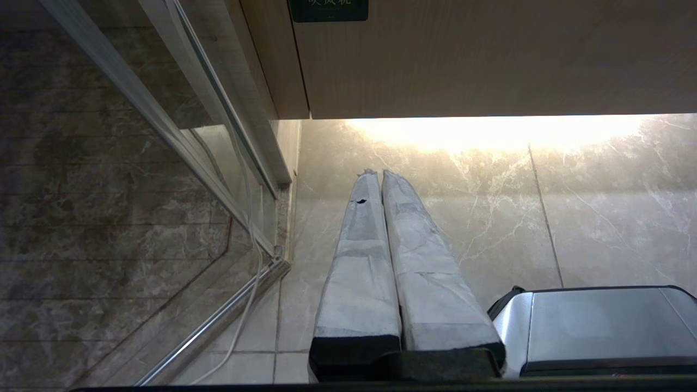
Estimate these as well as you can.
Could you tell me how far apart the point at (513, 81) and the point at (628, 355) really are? 42.0 cm
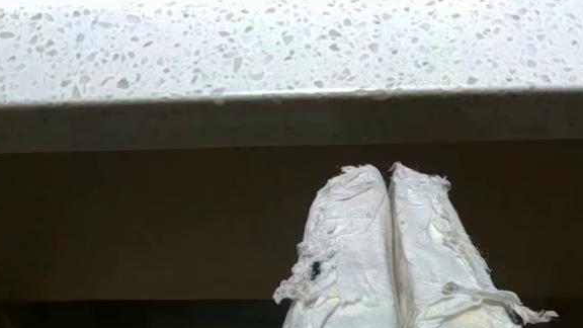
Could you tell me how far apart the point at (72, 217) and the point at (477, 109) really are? 26.8 cm
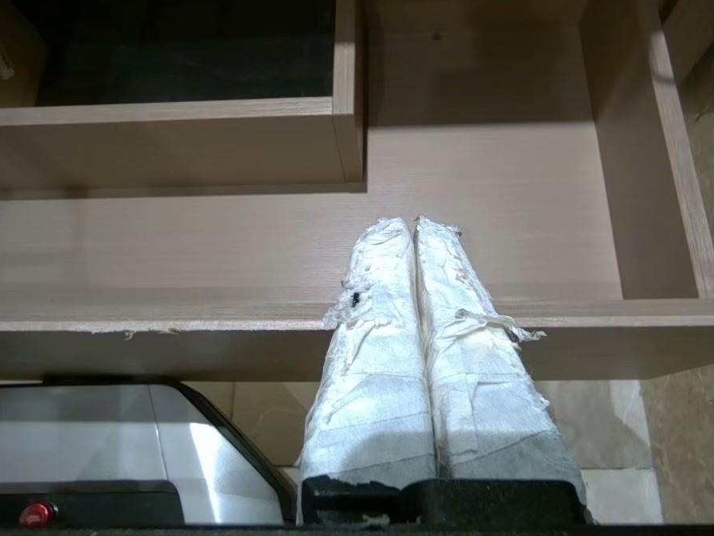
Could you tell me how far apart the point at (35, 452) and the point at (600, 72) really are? 66.4 cm
